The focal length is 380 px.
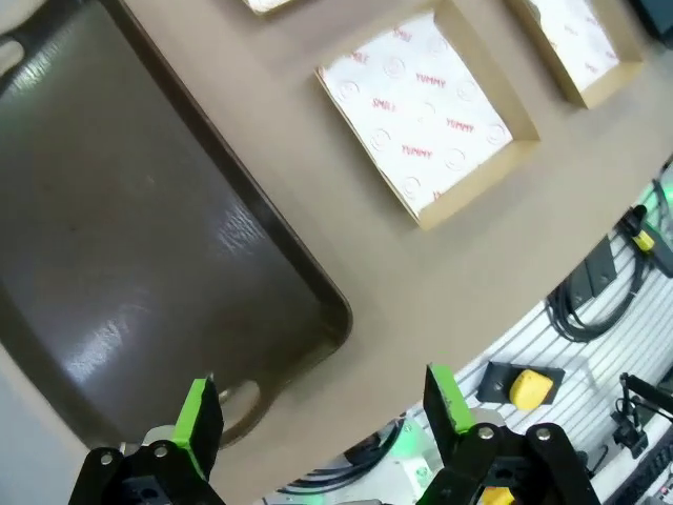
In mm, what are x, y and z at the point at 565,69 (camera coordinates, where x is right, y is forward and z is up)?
(208, 262, 168)

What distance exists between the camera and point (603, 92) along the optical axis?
11.25 inches

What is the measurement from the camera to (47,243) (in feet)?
0.871

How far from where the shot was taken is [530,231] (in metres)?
0.315

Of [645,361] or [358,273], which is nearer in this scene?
[358,273]

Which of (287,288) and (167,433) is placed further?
(287,288)

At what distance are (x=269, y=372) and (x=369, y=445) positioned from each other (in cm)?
23.5

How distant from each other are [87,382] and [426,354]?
31.1 cm

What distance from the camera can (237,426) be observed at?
0.935ft

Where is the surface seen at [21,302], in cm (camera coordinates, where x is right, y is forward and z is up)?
(-28.5, 27.0, -3.9)

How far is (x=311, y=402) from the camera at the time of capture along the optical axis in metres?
0.317

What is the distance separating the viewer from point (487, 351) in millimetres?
484

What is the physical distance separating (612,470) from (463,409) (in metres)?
0.733

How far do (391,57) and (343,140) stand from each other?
3.09 inches

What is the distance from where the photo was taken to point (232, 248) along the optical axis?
284 millimetres

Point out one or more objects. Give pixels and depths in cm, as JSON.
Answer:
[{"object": "brown tray", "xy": [159, 242], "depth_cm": 27.7}]

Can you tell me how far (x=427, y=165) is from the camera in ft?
0.955
